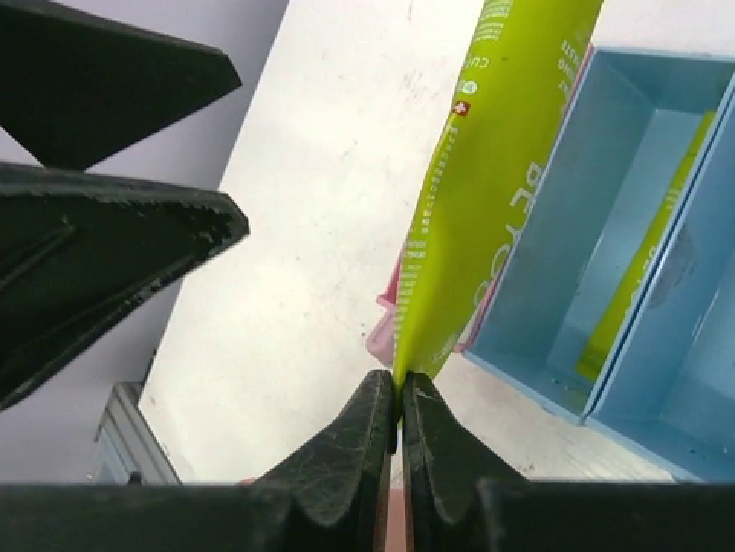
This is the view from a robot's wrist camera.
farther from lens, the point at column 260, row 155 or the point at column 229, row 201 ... point at column 260, row 155
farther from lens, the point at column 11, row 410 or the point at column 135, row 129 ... point at column 11, row 410
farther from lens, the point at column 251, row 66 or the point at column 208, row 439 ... point at column 251, row 66
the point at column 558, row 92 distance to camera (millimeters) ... 148
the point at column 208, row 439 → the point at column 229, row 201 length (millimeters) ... 519
